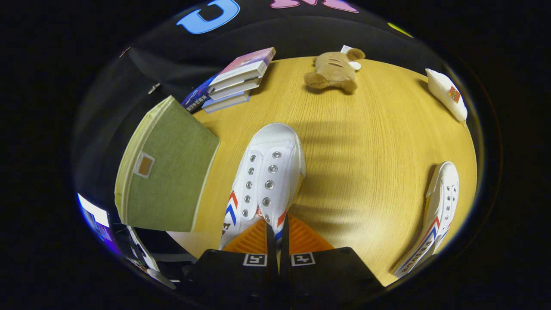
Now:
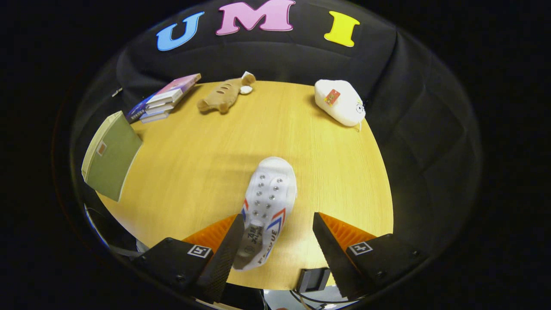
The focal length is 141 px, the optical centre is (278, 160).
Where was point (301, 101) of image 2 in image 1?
[417, 87]
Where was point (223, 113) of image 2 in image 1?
[348, 93]
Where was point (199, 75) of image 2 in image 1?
[273, 50]
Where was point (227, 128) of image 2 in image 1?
[370, 114]
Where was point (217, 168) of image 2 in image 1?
[389, 177]
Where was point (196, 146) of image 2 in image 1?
[339, 141]
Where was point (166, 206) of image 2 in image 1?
hidden
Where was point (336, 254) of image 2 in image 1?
on the gripper
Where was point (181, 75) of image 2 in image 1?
[241, 54]
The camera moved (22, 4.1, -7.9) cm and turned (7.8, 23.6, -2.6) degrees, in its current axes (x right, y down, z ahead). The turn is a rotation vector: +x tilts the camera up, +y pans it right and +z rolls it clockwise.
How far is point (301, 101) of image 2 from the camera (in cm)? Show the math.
Match in image 1: (417, 87)
Lens distortion: too large to triangulate
Depth by eye ≈ 45.9 cm
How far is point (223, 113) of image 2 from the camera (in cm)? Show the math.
Match in image 1: (348, 93)
Lens distortion: too large to triangulate
Depth by eye ≈ 41.0 cm
